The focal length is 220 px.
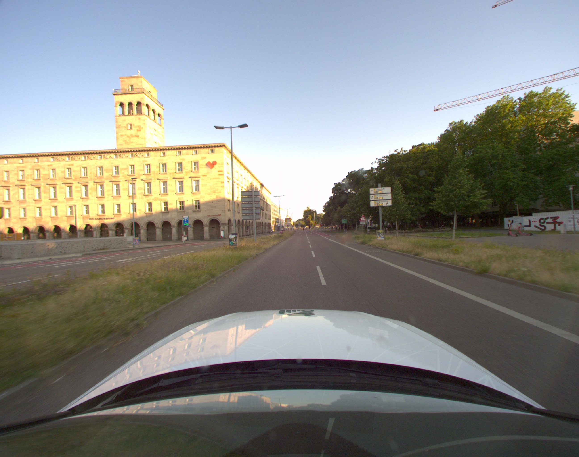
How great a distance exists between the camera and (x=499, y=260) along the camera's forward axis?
7303 mm

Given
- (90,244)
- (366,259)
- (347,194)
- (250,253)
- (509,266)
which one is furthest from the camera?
(347,194)

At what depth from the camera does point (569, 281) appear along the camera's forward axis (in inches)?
193

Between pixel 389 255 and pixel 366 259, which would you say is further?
pixel 389 255

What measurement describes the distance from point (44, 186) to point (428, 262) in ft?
239

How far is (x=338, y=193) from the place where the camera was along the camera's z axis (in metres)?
72.7

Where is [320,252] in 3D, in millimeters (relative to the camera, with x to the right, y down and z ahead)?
(1729, 1623, 13965)

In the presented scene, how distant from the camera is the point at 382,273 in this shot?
24.2ft

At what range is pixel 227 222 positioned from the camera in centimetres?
4730

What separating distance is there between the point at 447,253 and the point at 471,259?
247cm

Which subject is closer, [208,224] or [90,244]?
[90,244]

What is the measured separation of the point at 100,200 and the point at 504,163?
79218 millimetres

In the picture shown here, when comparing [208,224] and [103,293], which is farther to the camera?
[208,224]

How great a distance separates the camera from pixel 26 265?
47.7 feet

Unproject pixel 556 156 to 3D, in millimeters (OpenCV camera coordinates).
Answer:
(45189, -12033, 37175)

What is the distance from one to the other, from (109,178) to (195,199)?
19.5m

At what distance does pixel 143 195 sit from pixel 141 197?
72 centimetres

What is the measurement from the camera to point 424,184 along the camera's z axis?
1637 inches

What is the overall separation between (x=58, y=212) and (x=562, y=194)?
95130 mm

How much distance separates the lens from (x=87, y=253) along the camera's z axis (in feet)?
70.9

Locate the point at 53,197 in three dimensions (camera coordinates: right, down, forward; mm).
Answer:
(-53374, -6541, 48177)

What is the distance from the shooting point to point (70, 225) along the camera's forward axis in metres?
48.0

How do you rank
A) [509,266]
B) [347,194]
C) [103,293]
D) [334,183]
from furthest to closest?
1. [334,183]
2. [347,194]
3. [509,266]
4. [103,293]
